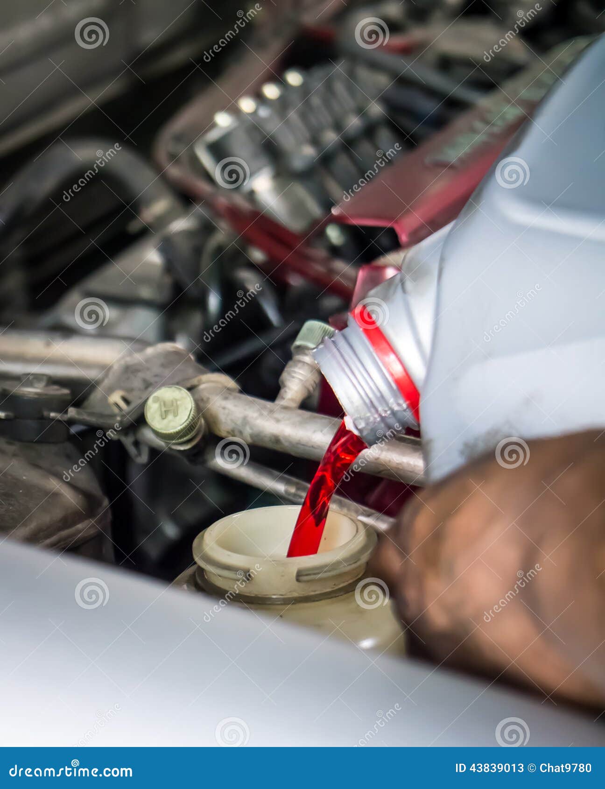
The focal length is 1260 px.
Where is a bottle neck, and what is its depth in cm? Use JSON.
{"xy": [369, 380], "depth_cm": 40.1}
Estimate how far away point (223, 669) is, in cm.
32.5
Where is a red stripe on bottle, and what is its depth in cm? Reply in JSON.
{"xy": [389, 357], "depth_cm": 39.9}
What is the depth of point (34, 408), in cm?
50.3
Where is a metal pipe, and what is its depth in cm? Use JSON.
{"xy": [299, 433], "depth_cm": 46.3}
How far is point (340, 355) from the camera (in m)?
0.408
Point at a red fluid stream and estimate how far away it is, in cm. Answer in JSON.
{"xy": [324, 491], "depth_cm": 43.7}
